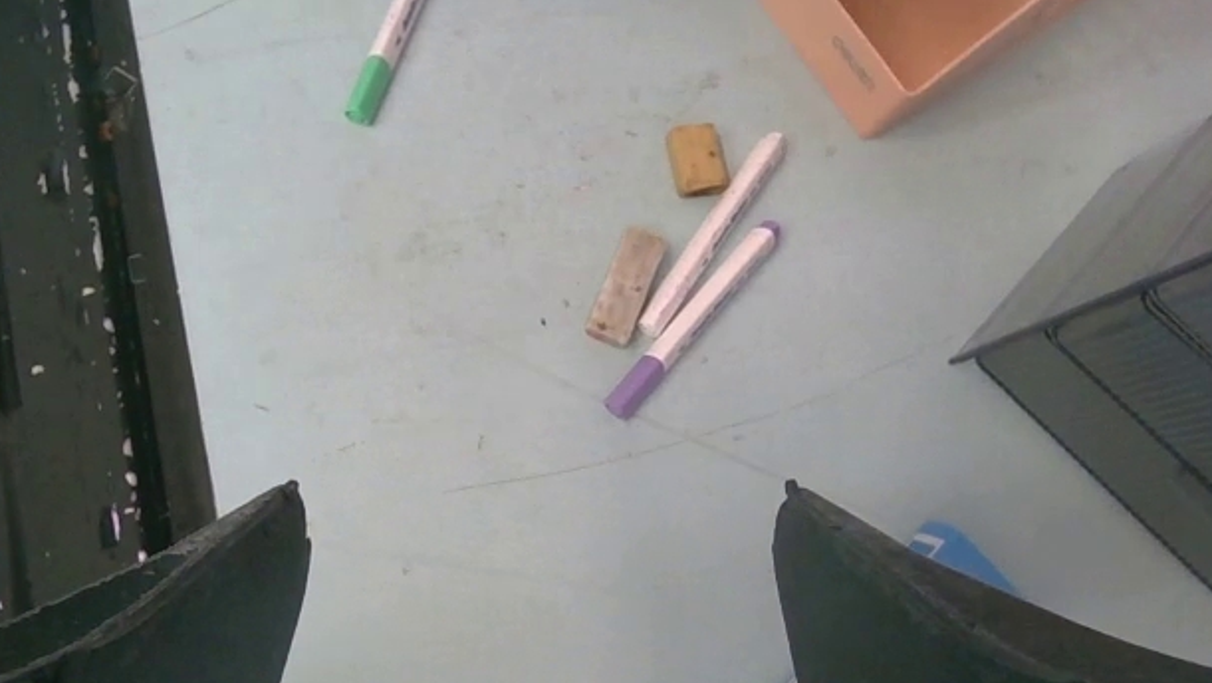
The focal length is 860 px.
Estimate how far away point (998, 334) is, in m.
0.39
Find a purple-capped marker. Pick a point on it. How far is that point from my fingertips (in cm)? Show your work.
Where the fingertips would meet: at (539, 506), depth: about 14.9 cm
Purple-capped marker: at (649, 370), depth: about 38.5 cm
Ahead = object depth - fingertip depth = 38.5 - 14.9 = 23.6 cm
Right of the fingertips: about 4.7 cm
Down from the fingertips: about -3.4 cm
Distance = sqrt(ahead^2 + right^2 + down^2) = sqrt(23.6^2 + 4.7^2 + (-3.4)^2) = 24.3 cm
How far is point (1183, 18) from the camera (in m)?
0.48
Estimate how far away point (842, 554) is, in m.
0.11
